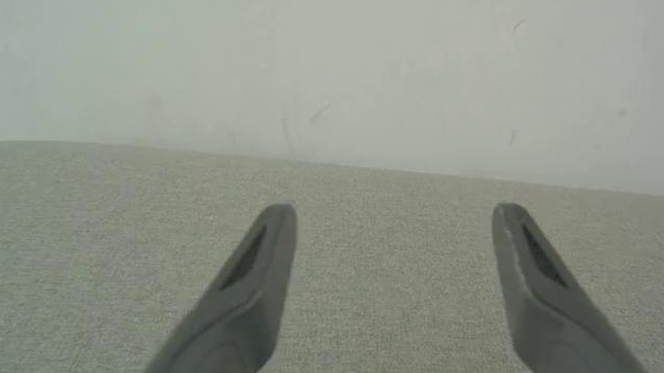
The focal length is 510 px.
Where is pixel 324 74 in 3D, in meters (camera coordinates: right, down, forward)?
(-0.008, -0.124, 0.570)

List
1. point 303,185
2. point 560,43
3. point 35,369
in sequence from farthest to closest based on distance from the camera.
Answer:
1. point 560,43
2. point 303,185
3. point 35,369

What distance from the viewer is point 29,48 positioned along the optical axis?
0.581 meters

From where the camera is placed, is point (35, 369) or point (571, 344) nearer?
point (571, 344)

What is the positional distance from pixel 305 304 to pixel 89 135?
45.5cm

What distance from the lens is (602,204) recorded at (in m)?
0.415

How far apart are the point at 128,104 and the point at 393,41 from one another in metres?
0.305

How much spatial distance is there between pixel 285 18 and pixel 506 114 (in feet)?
0.892

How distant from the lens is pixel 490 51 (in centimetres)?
54.1

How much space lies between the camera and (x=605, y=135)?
577 millimetres

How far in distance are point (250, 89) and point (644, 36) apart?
1.469 feet

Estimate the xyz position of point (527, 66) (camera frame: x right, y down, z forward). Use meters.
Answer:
(0.220, -0.136, 0.545)

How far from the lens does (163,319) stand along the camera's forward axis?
26.8cm

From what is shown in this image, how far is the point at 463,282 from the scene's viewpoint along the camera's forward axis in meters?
0.298

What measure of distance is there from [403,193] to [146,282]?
0.202 meters

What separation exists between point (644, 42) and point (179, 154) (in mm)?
501

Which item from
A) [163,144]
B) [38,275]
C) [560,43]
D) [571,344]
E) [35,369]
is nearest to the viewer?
[571,344]

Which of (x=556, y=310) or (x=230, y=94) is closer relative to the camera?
(x=556, y=310)

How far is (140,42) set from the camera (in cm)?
56.9

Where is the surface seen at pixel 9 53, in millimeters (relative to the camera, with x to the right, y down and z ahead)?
(-340, -142, 585)

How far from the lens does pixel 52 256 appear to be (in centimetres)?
31.5

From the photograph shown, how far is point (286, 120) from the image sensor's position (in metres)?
0.600
